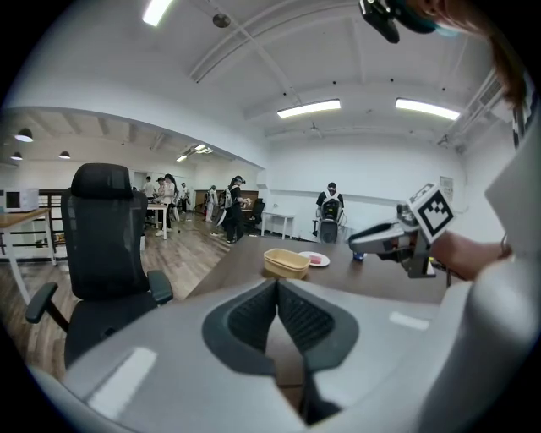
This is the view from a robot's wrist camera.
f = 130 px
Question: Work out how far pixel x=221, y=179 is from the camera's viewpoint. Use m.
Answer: 5.417 m

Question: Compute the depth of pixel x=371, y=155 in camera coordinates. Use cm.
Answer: 261.1 cm

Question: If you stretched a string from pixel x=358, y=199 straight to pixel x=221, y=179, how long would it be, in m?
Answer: 5.321 m

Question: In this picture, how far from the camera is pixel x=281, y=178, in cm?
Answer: 394.5 cm

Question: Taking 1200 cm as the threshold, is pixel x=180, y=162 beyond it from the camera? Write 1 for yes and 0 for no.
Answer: 0

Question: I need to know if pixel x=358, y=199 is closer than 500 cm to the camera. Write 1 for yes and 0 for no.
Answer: 1

